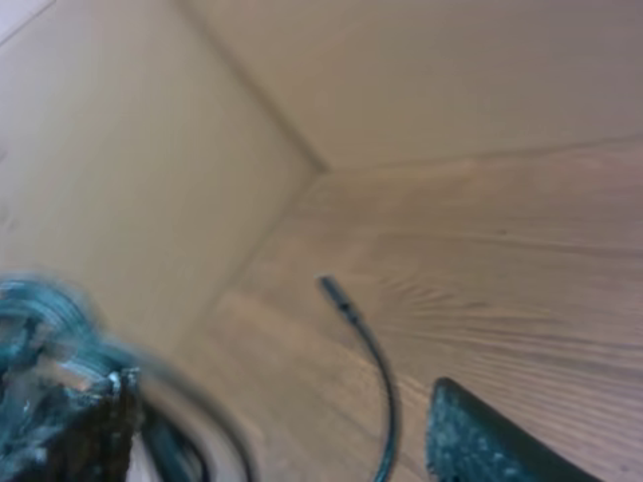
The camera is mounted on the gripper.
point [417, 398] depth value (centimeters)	49.1
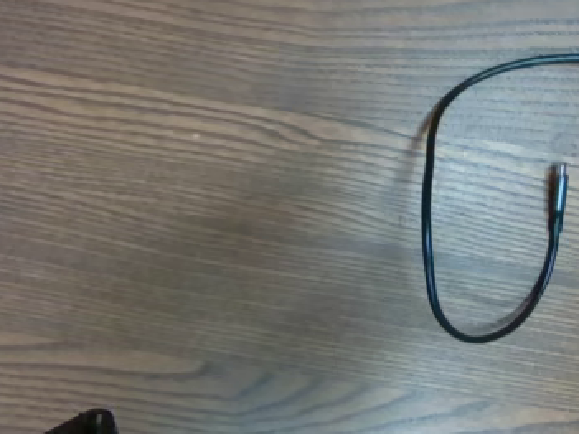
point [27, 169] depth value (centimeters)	36.1
